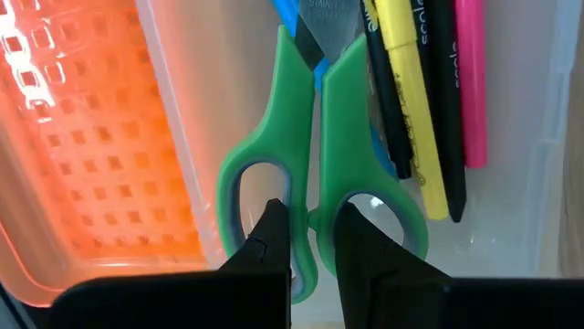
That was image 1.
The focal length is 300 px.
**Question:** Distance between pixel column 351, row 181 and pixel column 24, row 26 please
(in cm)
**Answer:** ~17.7 centimeters

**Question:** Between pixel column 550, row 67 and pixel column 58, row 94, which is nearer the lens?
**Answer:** Pixel column 550, row 67

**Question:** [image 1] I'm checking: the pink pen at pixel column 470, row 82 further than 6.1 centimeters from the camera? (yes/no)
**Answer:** Yes

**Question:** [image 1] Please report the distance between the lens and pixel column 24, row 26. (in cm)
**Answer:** ~14.5 centimeters

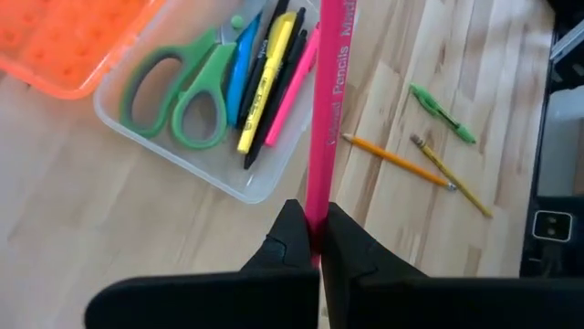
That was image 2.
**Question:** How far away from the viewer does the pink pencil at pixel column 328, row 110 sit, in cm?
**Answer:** ~7.1 centimeters

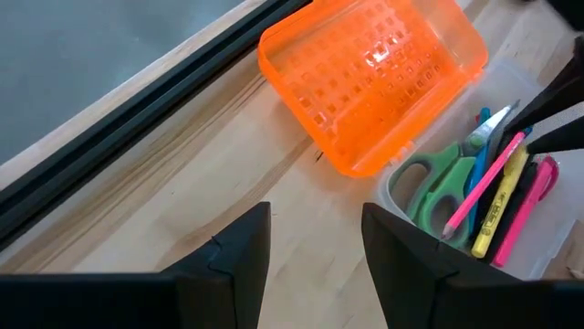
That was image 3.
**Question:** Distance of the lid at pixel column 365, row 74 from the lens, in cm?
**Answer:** ~27.3 centimeters

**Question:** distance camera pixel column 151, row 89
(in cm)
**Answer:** ~21.0 centimeters

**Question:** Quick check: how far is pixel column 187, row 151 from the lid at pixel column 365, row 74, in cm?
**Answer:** ~17.1 centimeters

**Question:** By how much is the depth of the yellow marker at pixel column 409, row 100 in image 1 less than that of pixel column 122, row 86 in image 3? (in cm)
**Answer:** 10.2 centimeters

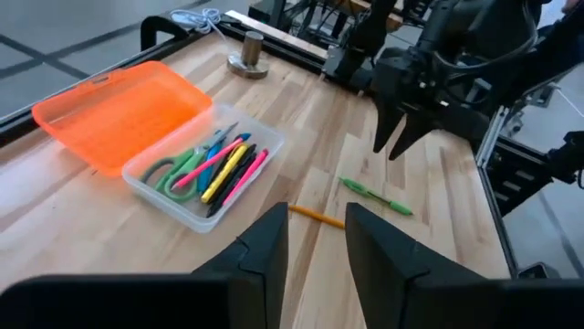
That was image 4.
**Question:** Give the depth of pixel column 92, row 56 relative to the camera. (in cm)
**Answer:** ~194.4 centimeters

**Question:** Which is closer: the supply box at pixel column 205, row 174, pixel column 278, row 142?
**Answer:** The supply box at pixel column 205, row 174

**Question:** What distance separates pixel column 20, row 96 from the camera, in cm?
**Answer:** ~151.2 centimeters

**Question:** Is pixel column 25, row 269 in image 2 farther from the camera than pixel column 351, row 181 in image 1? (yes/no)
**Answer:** Yes

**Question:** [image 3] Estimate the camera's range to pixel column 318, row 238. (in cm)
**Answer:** ~22.3 centimeters

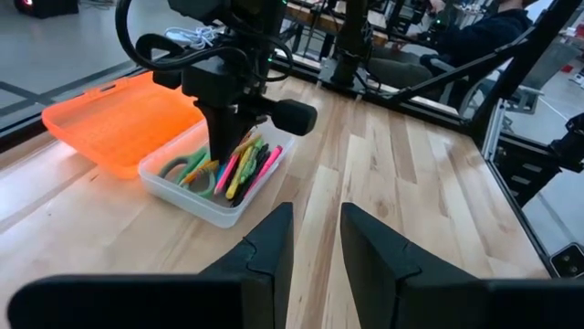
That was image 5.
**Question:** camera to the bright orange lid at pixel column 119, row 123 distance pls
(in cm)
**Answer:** ~42.0 centimeters

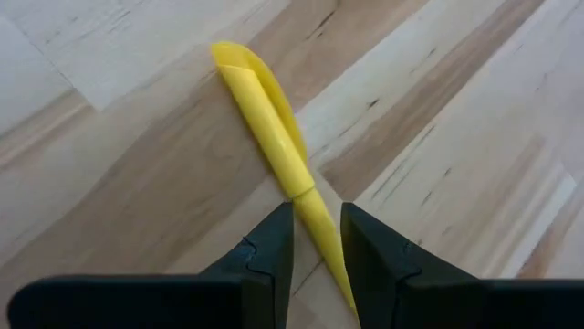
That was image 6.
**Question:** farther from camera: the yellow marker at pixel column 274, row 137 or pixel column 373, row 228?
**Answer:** The yellow marker at pixel column 274, row 137

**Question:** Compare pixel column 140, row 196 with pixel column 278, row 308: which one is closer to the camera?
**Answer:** Pixel column 278, row 308

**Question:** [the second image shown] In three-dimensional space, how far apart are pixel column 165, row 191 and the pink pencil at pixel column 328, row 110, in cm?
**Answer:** ~18.6 centimeters

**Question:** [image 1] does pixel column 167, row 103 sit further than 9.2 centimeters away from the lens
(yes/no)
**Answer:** Yes

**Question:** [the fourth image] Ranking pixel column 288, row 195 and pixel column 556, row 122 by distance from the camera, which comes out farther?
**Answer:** Pixel column 556, row 122

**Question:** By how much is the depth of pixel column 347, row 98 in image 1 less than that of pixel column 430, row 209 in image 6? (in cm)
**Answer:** 5.2 centimeters

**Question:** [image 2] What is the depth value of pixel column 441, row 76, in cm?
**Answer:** ~38.8 centimeters

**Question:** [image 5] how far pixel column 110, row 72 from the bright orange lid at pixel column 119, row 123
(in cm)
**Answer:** ~228.1 centimeters

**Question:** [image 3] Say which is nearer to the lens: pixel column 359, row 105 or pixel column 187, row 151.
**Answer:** Pixel column 187, row 151

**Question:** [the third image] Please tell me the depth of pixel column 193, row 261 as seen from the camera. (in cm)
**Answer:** ~6.4 centimeters

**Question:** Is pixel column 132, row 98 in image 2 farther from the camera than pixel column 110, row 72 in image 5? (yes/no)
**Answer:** No

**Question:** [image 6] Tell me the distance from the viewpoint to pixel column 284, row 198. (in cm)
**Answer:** ~11.4 centimeters

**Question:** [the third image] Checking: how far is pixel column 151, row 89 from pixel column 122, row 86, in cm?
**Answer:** ~2.8 centimeters

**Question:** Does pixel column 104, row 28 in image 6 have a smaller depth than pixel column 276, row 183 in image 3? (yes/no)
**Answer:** Yes

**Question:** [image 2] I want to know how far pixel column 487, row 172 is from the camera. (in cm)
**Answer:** ~42.3 centimeters

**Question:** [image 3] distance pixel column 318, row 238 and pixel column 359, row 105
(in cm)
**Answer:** ~12.3 centimeters

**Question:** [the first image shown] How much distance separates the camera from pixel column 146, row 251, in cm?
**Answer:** ~17.9 centimeters

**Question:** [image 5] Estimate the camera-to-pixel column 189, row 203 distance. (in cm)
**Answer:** ~32.6 centimeters

